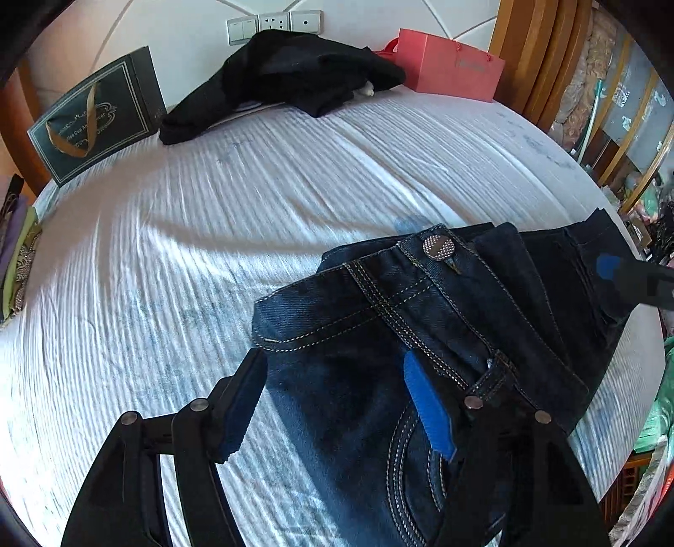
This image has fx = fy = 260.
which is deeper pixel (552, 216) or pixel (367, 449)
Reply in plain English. That would be pixel (552, 216).
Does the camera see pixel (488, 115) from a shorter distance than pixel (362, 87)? Nope
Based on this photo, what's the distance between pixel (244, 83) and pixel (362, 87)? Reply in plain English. It's about 18.8 cm.
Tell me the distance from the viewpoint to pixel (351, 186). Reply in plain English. I'd estimate 24.6 cm.
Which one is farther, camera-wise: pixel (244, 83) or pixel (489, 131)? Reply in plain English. Pixel (489, 131), I'd say.
